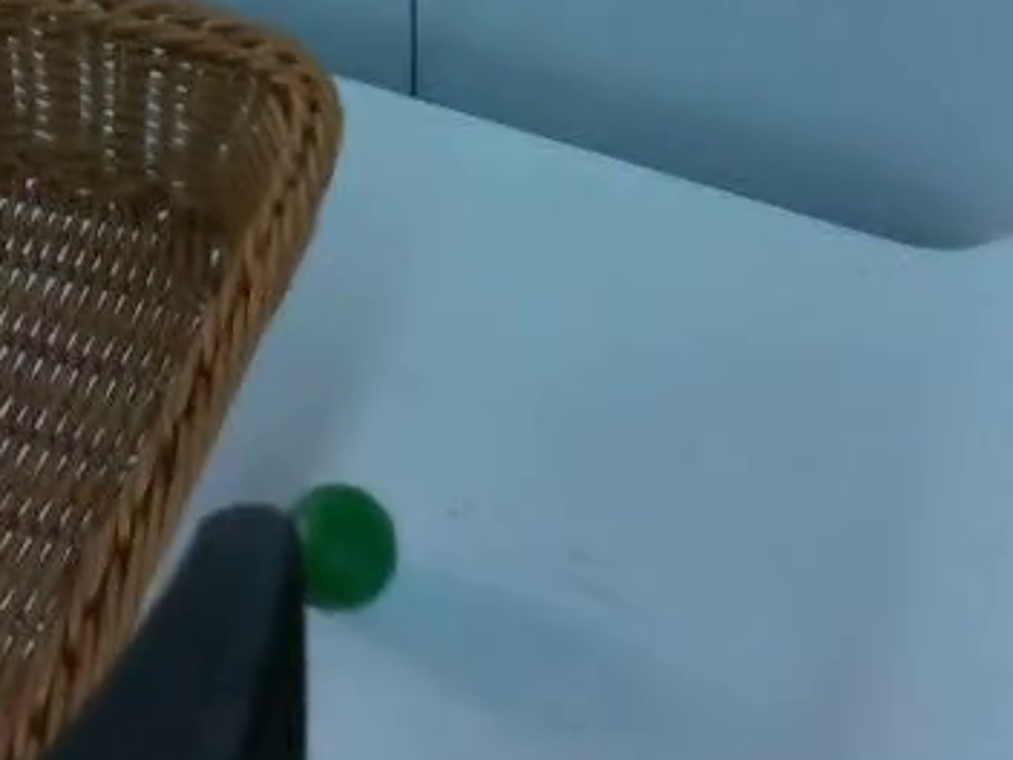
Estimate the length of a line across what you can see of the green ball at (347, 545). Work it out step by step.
True span ≈ 4.2 cm
Endpoints: (336, 485), (358, 604)
Apparent span = sqrt((358 - 336)^2 + (604 - 485)^2) = 121 px
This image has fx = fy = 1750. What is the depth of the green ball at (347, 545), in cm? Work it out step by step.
Distance from the camera = focal length * true span / apparent span = 1750 * 4.2 / 121 = 60.7 cm
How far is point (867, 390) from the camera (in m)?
0.704
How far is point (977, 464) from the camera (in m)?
0.680
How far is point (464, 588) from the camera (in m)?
0.649
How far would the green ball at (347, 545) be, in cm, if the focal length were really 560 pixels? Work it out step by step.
Distance from the camera = focal length * true span / apparent span = 560 * 4.2 / 121 = 19.4 cm
